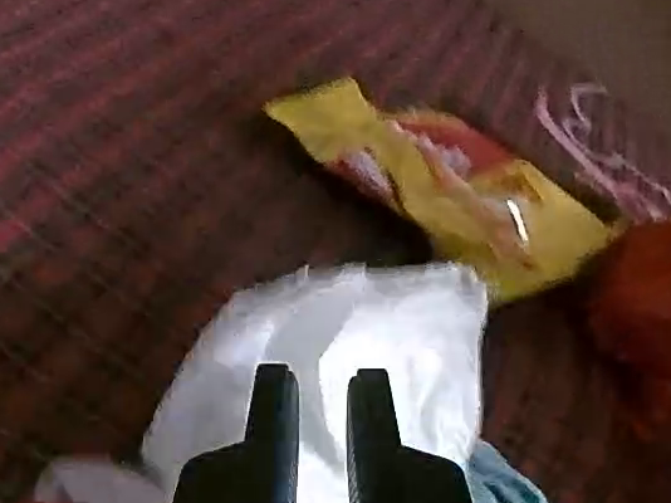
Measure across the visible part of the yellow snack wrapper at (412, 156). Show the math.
Physical size ≈ 11.3 cm
Edges: (318, 85), (573, 277)
Apparent size = sqrt((573 - 318)^2 + (277 - 85)^2) = 319 px
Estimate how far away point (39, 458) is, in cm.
14.5
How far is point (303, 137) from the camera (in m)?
0.247
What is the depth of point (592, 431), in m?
0.225
